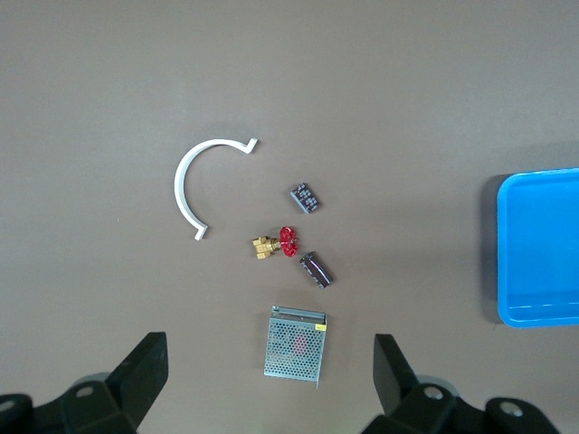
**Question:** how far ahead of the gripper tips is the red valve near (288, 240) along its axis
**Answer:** 16.3 in.

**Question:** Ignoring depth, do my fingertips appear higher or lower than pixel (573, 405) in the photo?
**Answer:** Higher.

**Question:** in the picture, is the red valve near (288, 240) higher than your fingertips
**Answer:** Yes.

